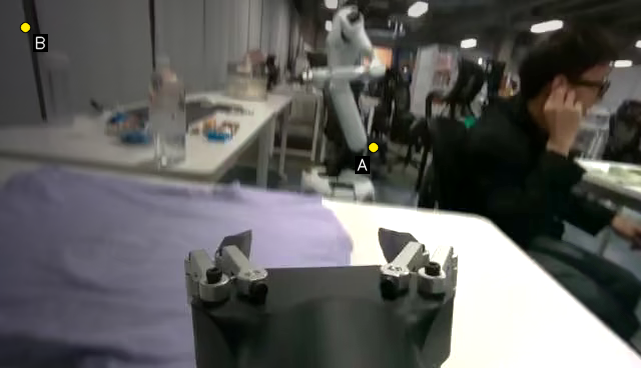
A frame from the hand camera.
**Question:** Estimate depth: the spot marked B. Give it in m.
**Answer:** roughly 1.70 m

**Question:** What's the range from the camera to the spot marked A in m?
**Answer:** roughly 3.86 m

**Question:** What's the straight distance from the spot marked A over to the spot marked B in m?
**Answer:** roughly 3.04 m

